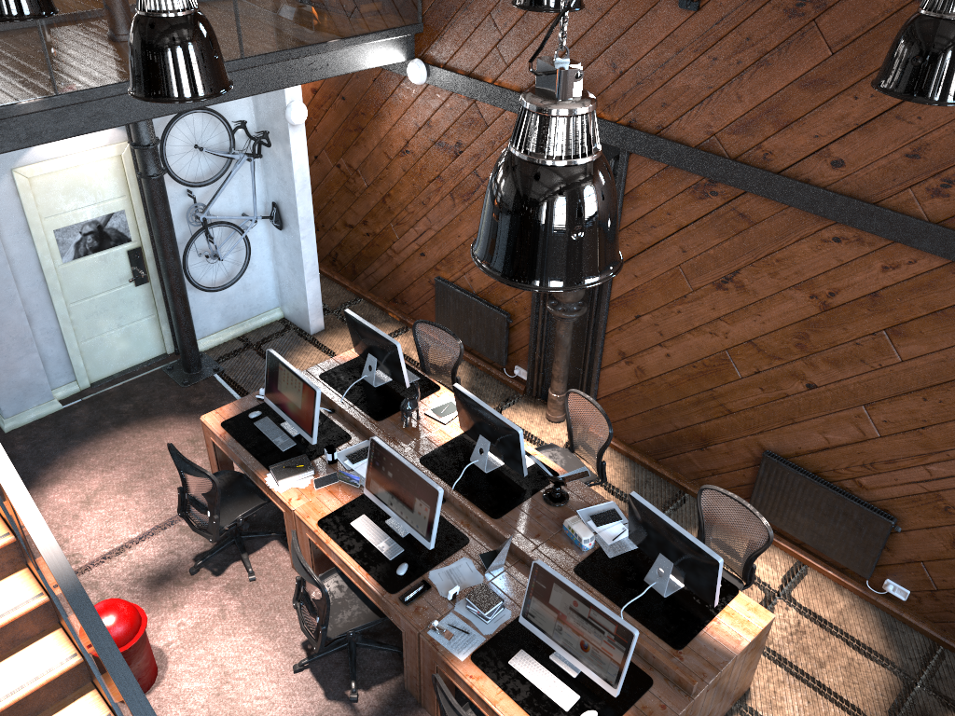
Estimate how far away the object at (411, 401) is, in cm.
653.9
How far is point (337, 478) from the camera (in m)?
5.939
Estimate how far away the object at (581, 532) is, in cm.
559.8
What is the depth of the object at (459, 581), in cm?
531.6
